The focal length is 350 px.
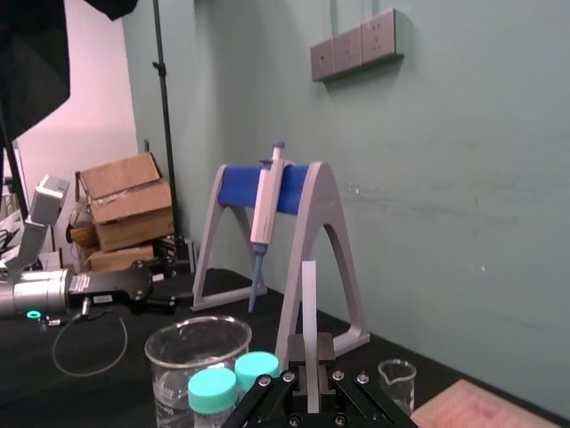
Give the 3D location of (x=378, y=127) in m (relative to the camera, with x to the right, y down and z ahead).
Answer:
(0.208, -0.211, 0.807)

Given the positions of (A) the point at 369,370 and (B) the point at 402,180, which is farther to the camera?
(B) the point at 402,180

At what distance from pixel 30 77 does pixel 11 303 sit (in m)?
1.02

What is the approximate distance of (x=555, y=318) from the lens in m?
0.58

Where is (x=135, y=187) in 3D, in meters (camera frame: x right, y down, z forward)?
(-0.789, -0.165, 1.806)

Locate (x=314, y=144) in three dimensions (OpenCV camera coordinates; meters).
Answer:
(0.074, -0.212, 0.986)

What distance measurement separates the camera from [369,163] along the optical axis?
845 mm

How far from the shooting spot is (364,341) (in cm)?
52.4

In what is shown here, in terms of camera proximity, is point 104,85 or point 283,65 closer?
point 283,65

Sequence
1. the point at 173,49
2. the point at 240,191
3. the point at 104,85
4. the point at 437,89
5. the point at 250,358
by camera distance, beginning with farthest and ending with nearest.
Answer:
the point at 104,85
the point at 173,49
the point at 437,89
the point at 240,191
the point at 250,358

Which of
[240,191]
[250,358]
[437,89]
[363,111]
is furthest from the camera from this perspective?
[363,111]

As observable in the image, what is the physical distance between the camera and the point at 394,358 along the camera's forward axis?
485 millimetres

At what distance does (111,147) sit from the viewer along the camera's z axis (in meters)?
2.43

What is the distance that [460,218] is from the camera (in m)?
0.69

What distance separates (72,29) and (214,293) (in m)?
2.35

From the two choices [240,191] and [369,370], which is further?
[240,191]

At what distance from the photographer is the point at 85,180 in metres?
1.71

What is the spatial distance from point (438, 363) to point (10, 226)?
1.38 metres

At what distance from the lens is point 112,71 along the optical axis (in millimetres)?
2377

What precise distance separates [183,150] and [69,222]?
998 millimetres

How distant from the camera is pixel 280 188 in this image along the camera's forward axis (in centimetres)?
49.7

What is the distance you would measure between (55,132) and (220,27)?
1546mm

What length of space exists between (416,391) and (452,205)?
0.41 m
